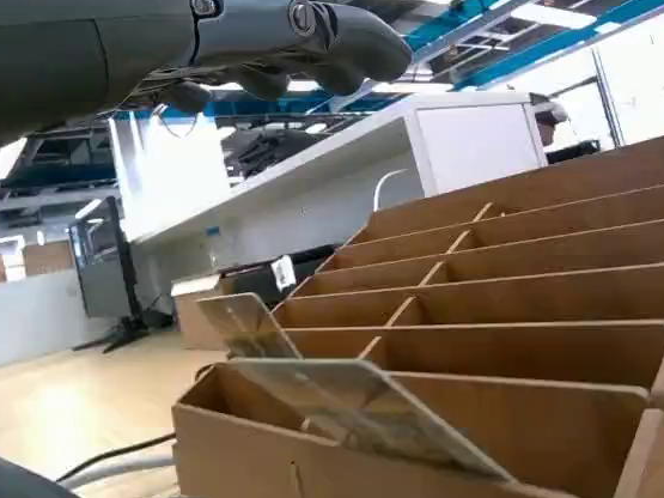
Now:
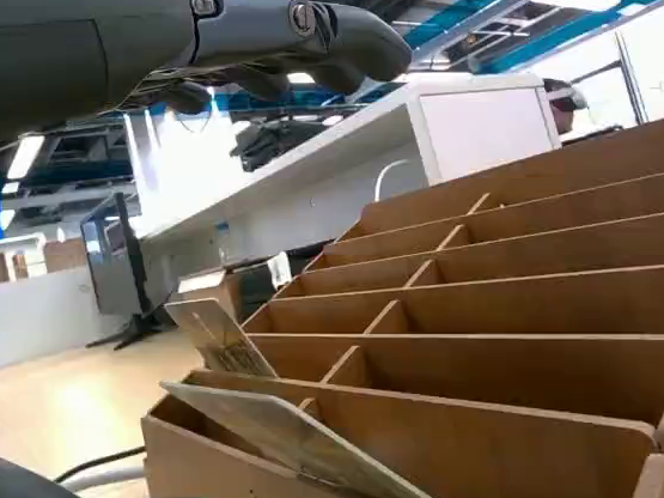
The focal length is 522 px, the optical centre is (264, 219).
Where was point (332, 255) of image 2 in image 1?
[342, 258]
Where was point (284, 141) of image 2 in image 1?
[279, 150]
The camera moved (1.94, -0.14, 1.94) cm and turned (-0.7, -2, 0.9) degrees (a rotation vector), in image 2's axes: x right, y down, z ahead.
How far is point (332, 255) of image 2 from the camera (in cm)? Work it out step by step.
Match in image 1: (342, 258)
Lens distortion: small
Corrected for the turn = (342, 258) rotated by (0.7, 2, -0.9) degrees = (361, 250)
Shift in x = 361 - 332 = 29 px
Pixels from centre = 361 - 264 = 97 px
Depth = (focal length × move right - pixels from centre × move ahead) / shift = (522 × 1.94 - 97 × 1.94) / 29 = (1012.68 - 188.18) / 29 = 824.5 / 29 = 28.4 cm
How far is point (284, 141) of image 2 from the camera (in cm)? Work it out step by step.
Match in image 1: (279, 150)
Lens distortion: small
Corrected for the turn = (279, 150) rotated by (0.7, 2, -0.9) degrees = (296, 143)
Shift in x = 296 - 284 = 12 px
Pixels from centre = 296 - 264 = 32 px
Depth = (focal length × move right - pixels from centre × move ahead) / shift = (522 × 1.94 - 32 × 1.94) / 12 = (1012.68 - 62.08) / 12 = 950.6 / 12 = 79.2 cm
